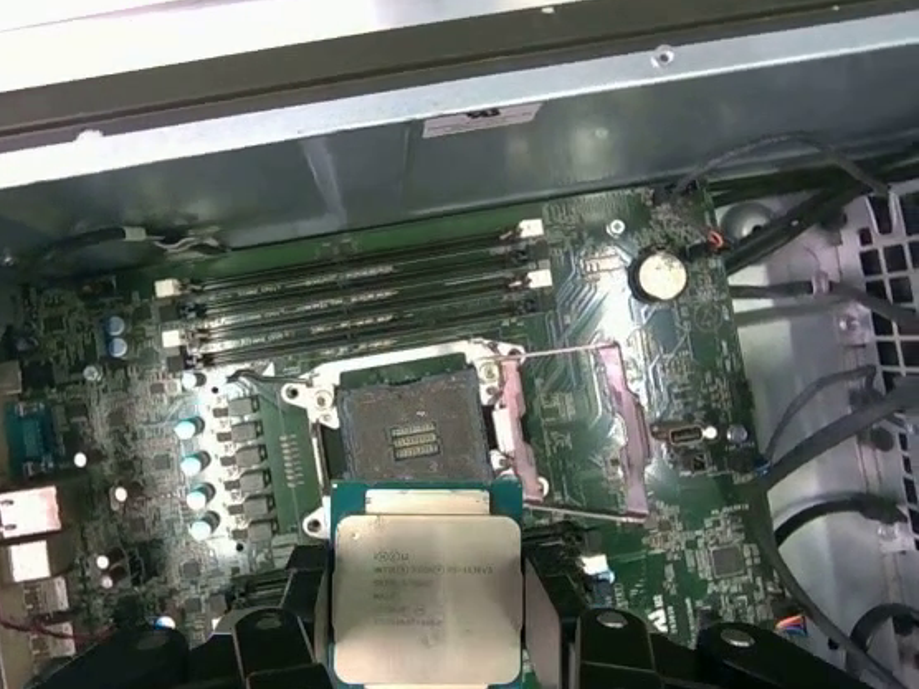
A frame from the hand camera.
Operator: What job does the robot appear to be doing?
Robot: Installing or removing a CPU
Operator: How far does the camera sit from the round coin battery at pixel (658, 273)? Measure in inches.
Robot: 10.8 inches
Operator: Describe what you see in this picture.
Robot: A black gripper holds a square metal-topped processor above a green circuit board inside a metal computer case with cables on the right.
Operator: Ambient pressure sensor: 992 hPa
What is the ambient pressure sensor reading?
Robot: 992 hPa
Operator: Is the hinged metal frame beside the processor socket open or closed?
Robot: Open
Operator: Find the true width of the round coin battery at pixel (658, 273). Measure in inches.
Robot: 1.0 inches
